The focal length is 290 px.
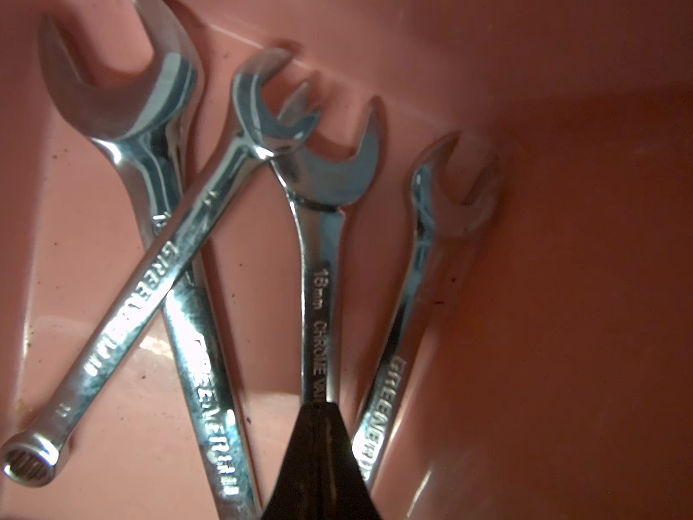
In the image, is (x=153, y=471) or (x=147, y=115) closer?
(x=147, y=115)

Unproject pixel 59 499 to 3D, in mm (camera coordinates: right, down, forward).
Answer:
(-106, 83, 98)

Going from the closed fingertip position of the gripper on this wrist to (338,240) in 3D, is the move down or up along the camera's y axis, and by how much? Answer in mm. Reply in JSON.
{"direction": "up", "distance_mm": 55}

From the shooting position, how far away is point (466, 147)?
0.097 meters

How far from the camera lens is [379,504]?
0.109 metres

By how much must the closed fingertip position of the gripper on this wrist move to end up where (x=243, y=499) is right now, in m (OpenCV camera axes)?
(-0.029, 0.033, 0.010)

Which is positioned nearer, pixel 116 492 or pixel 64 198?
pixel 64 198

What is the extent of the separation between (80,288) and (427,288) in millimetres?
109

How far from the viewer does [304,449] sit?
74mm

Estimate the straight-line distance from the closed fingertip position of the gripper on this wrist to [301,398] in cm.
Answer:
1.1

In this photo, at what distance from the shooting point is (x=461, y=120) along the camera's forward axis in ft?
0.310

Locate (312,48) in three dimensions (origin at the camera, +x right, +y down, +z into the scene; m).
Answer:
(-0.010, -0.054, 0.078)

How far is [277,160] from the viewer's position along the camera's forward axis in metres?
0.081

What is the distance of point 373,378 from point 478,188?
7.0cm

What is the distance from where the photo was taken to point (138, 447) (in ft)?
0.325

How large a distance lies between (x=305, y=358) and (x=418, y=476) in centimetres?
5.2

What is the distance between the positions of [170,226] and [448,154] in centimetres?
8.6

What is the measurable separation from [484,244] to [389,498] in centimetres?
8.9

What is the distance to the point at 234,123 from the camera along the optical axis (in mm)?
76

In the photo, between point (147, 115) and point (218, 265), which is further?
point (218, 265)

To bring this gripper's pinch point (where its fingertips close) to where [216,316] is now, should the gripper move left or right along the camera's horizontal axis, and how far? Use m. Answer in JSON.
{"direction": "left", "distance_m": 0.034}

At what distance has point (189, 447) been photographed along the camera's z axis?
10.3cm

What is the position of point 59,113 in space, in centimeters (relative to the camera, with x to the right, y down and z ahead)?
(-7.2, -3.4, 6.5)

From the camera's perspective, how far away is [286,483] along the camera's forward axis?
0.210 feet
